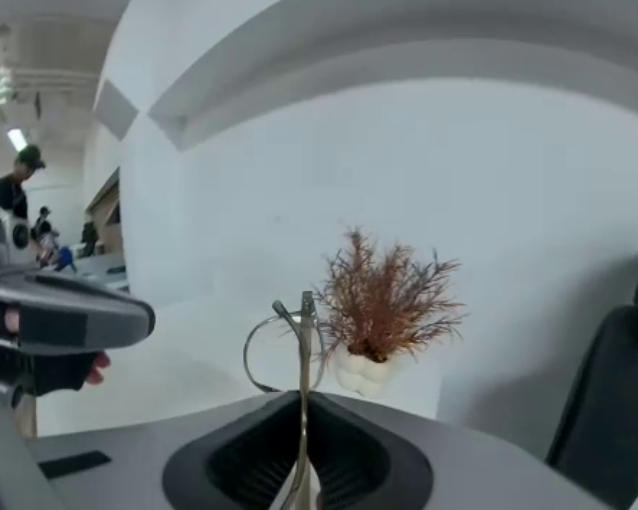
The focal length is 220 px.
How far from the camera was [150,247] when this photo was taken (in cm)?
72.1

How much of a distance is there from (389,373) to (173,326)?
54.0 centimetres

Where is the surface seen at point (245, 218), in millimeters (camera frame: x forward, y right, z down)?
(599, -207, -107)

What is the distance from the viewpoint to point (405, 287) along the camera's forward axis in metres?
0.31

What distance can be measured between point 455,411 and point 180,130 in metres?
1.26

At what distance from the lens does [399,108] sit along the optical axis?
0.35m

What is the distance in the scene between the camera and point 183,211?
79.9cm

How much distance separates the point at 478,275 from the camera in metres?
0.32

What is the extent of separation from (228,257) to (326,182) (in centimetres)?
40.4

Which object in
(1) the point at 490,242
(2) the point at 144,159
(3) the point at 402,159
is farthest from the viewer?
(2) the point at 144,159

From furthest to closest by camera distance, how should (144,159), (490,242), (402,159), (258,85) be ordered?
(144,159), (258,85), (402,159), (490,242)

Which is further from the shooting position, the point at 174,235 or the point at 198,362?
the point at 174,235

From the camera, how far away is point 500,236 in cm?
29.7

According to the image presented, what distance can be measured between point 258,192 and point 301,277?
25.3cm

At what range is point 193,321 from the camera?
0.53m

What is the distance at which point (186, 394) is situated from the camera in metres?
0.29

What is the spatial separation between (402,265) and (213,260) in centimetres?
62.0

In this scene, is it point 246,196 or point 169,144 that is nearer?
point 246,196

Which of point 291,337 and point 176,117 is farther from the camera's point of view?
point 176,117

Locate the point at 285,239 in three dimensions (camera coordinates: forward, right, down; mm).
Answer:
(531, -81, -38)

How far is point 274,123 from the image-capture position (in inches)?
19.86

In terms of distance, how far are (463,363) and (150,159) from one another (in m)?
1.14

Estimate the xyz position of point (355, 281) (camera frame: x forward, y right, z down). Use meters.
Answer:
(0.350, 0.059, 0.043)
